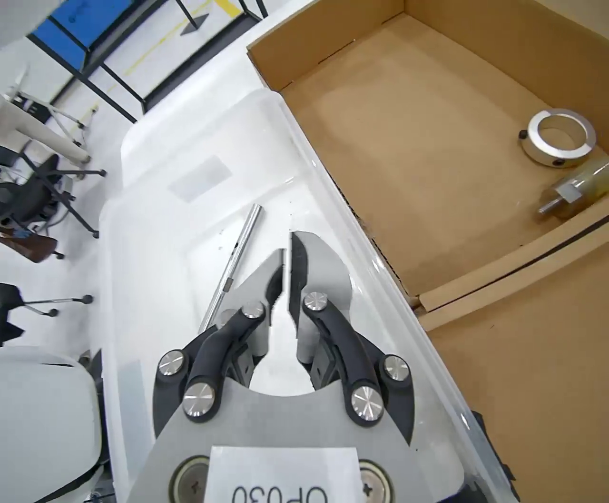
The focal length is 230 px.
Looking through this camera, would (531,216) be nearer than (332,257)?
No

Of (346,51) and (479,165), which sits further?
(346,51)

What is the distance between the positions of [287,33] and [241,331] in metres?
0.33

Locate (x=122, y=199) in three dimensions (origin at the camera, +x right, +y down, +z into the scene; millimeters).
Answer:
(-158, -44, 218)

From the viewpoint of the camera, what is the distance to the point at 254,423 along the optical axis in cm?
5.6

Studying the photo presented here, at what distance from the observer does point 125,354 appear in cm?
18.1

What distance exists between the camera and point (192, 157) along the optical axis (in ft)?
0.69

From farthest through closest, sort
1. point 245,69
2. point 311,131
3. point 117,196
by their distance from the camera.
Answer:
point 245,69
point 311,131
point 117,196

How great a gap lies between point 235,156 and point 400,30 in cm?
26.7

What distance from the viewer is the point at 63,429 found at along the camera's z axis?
0.27m

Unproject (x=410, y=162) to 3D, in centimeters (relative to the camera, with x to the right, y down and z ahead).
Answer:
(11.6, -8.0, 21.3)

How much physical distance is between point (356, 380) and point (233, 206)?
248 mm

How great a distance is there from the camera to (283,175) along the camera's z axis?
0.868 ft

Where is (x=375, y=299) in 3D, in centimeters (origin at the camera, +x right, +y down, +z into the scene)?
(7.1, 4.4, 19.0)

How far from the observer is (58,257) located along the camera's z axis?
4.826 feet

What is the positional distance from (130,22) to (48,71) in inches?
120.99

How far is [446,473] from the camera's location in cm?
13.9

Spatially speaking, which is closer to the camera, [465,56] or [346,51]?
[465,56]

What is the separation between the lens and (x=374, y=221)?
20.9cm

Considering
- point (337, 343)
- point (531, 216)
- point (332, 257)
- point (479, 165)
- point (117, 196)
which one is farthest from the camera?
point (117, 196)

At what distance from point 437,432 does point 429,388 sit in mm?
28

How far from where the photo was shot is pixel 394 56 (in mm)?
255

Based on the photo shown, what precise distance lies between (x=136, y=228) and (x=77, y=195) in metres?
2.07
